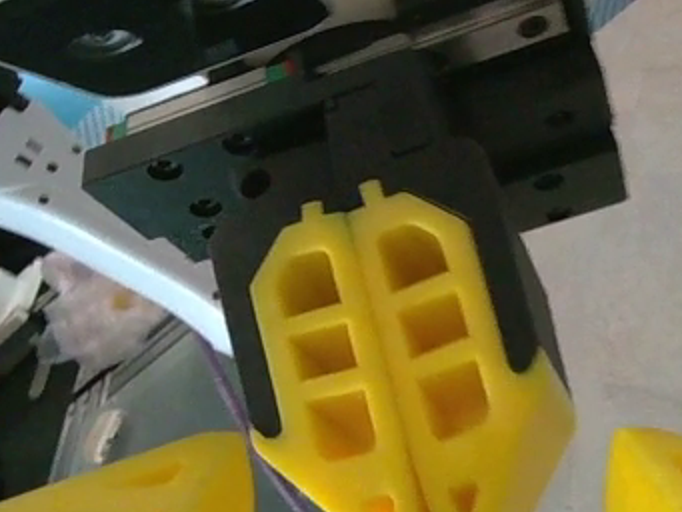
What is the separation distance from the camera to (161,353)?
94.5 cm

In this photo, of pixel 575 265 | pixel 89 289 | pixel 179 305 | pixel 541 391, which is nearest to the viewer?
pixel 541 391

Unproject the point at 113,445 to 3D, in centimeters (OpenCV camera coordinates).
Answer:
(-24.4, 20.2, 89.8)

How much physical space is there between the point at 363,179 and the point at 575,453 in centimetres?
37.7

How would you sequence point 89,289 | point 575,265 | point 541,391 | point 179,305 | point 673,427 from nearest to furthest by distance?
point 541,391 < point 673,427 < point 179,305 < point 575,265 < point 89,289

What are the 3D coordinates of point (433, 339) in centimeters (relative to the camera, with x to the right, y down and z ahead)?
(1.5, 1.4, 13.2)

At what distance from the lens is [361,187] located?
0.444 feet

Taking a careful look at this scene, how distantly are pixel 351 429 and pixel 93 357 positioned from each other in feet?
3.21

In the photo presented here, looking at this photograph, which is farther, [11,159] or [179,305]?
[179,305]

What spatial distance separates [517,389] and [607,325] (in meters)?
0.40

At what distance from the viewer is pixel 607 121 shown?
0.523 ft

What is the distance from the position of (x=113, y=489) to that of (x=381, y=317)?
5.9 centimetres

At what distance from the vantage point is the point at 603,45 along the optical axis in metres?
0.65

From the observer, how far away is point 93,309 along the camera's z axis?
1.06 metres

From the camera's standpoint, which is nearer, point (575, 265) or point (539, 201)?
point (539, 201)

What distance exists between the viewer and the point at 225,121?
5.87 inches

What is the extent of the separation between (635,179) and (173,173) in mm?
454

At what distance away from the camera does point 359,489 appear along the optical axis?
0.422 feet

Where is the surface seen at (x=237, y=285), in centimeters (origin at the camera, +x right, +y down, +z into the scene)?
(-1.8, 0.5, 14.0)

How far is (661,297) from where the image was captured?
473 mm

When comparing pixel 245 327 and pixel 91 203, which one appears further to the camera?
pixel 91 203

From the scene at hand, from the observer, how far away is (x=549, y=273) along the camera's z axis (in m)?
0.56

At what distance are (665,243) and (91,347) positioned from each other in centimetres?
78.4
